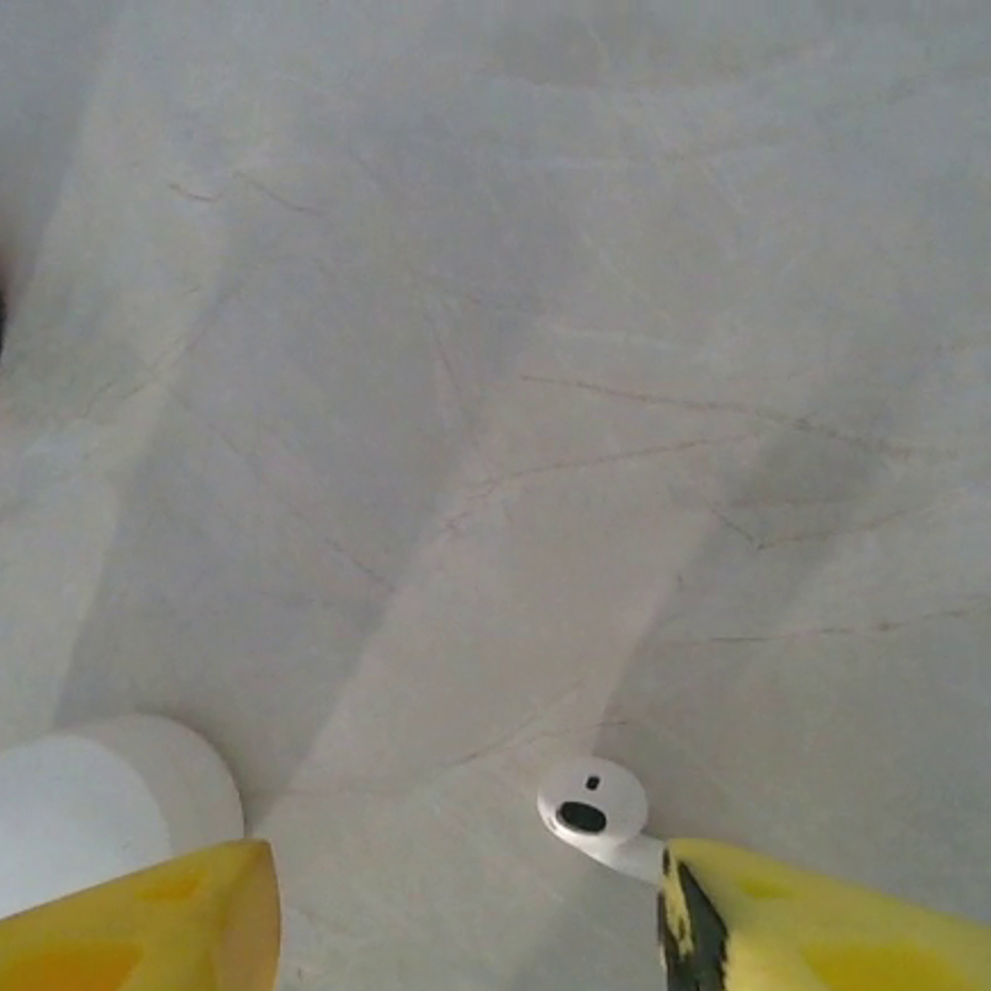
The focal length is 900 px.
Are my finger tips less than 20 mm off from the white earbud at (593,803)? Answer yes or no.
no
